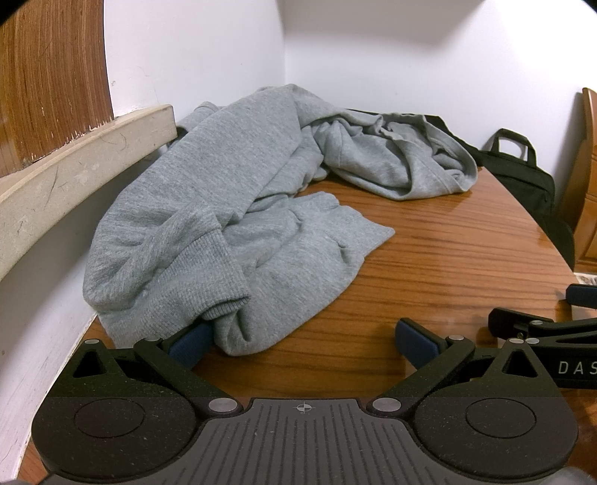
Query: Between the beige ledge at <74, 171> and the grey sweatshirt at <223, 209>, how far is it? Round it. Answer in a sentence.
Result: The distance from the grey sweatshirt at <223, 209> to the beige ledge at <74, 171> is 0.10 metres.
Query: Give me the range from the camera to the grey sweatshirt at <223, 209>. Round it. Answer in a sentence.
Result: The depth of the grey sweatshirt at <223, 209> is 0.18 metres.
Query: Compared with the beige ledge at <74, 171>, is the wooden table at <447, 262> farther from the camera? (yes/no)
Result: yes
Query: 0.4 metres — is the surface at <189, 75> closer than that to the camera? (yes/no)
Result: yes
Query: Check whether the distance from the camera to the surface at <350, 410> exceeds 0.02 metres. (yes/no)
Result: yes
Query: What's the distance from my viewpoint to the surface at <153, 280>? Round it. Answer in a sentence.
Result: The scene depth at the surface at <153, 280> is 0.13 metres.
Query: What's the depth to the surface at <347, 356>? Round it. Answer in a sentence.
Result: The scene depth at the surface at <347, 356> is 0.14 metres.
Query: How far is the surface at <366, 381> from me, looking through this camera? Round it. Answer in a sentence.
Result: The distance between the lens and the surface at <366, 381> is 0.13 metres.
